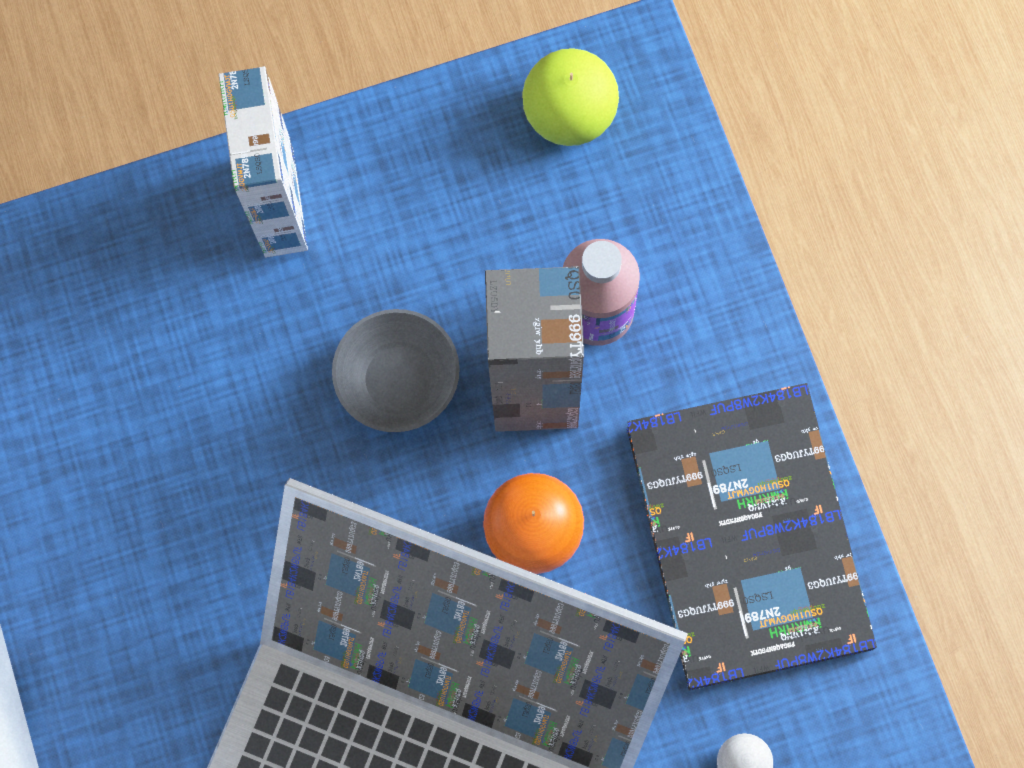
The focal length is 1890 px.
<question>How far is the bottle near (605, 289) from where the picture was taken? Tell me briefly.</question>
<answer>Its depth is about 1.45 m.</answer>
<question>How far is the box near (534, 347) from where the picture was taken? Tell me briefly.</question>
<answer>Its depth is about 1.33 m.</answer>
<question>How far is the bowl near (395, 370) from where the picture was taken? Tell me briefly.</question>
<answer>Its depth is about 1.55 m.</answer>
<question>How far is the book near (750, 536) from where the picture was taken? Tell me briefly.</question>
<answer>Its depth is about 1.49 m.</answer>
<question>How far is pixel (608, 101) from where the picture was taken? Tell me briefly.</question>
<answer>Its depth is about 1.55 m.</answer>
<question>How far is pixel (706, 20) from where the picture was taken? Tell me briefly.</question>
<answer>Its depth is about 2.31 m.</answer>
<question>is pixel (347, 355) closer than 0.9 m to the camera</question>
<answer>No.</answer>
